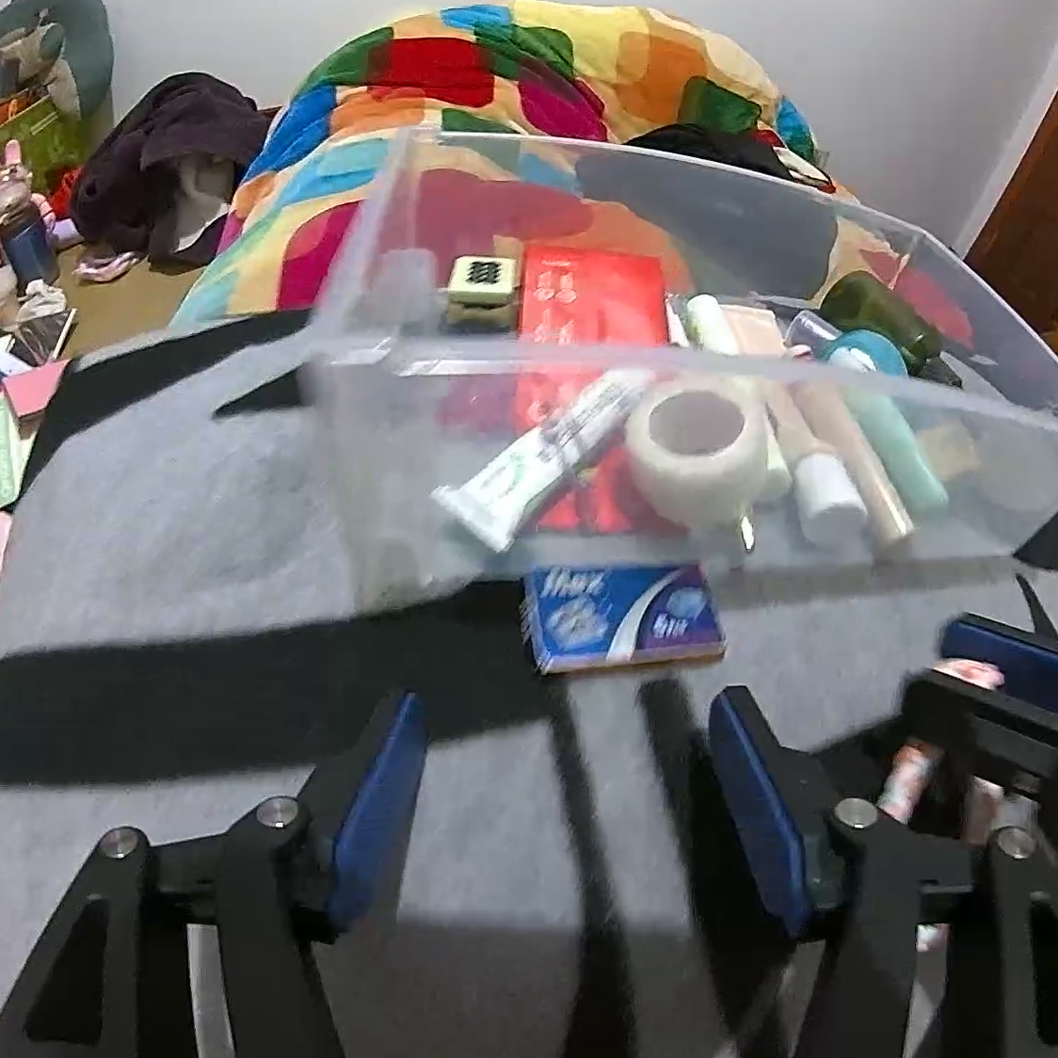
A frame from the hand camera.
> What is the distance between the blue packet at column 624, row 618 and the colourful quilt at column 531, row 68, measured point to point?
0.774m
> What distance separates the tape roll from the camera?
0.118m
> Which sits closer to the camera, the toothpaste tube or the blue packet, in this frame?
the toothpaste tube
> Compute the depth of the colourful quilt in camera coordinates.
0.558m
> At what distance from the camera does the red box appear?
0.198m
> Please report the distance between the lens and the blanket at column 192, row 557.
0.133m
